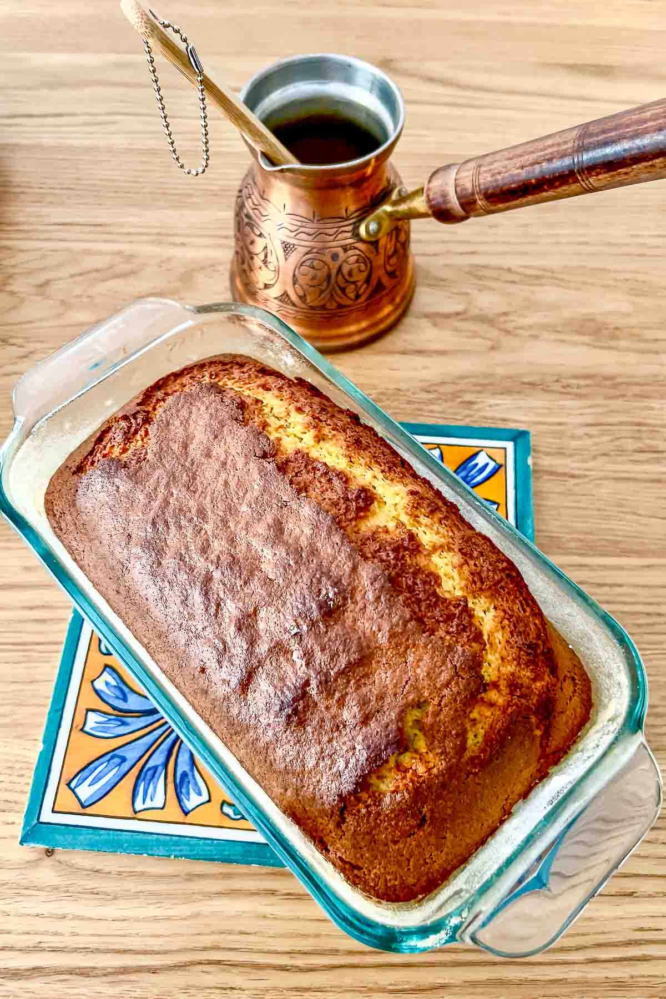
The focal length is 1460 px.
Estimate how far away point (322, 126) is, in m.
0.674
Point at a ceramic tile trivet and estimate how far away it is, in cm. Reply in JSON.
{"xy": [149, 759], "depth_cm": 62.3}
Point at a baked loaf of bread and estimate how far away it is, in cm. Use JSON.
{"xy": [324, 614], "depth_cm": 55.4}
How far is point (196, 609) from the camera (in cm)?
56.7
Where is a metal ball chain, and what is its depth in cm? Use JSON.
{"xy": [162, 105], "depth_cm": 62.7}
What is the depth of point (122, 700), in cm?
63.5
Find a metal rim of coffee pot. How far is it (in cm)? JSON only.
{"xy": [328, 95], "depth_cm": 66.6}
